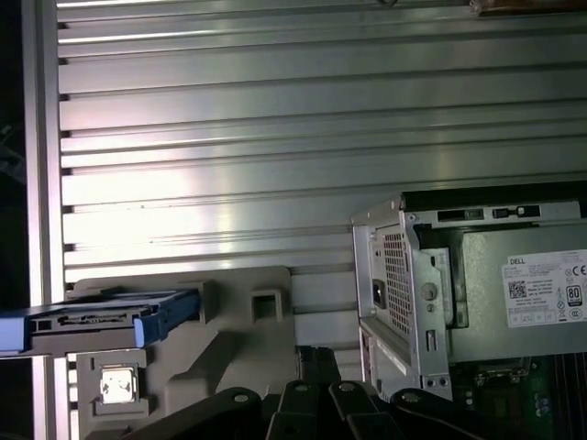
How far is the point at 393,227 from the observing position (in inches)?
11.02

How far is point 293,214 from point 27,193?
28.5cm

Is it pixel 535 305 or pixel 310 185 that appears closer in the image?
pixel 535 305

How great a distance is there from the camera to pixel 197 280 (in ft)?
1.206

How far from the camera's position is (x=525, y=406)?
1.140 ft

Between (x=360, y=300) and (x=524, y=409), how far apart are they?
0.616ft

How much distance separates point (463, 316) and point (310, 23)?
0.337 meters

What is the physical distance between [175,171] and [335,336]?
23.7 centimetres

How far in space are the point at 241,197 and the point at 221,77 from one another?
13.1 centimetres

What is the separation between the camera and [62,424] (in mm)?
360

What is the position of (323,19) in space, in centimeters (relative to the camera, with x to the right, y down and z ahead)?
(3.2, -22.2, 38.9)

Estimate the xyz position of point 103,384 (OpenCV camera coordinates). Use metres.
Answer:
(-0.182, 0.153, 0.343)

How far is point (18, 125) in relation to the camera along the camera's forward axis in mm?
404

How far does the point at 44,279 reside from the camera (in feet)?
1.214

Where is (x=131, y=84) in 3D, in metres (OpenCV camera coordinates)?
(-0.172, -0.149, 0.382)

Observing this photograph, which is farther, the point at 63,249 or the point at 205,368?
the point at 63,249

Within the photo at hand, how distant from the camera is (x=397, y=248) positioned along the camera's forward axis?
0.270 m

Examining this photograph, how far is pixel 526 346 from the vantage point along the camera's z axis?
21.4cm

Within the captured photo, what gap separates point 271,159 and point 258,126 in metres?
0.037

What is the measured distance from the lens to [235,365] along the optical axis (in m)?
0.361

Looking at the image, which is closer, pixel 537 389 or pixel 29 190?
pixel 537 389

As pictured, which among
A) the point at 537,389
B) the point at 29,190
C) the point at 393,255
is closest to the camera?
the point at 393,255

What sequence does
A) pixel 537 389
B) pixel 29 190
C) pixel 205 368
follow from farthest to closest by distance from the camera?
pixel 29 190, pixel 537 389, pixel 205 368
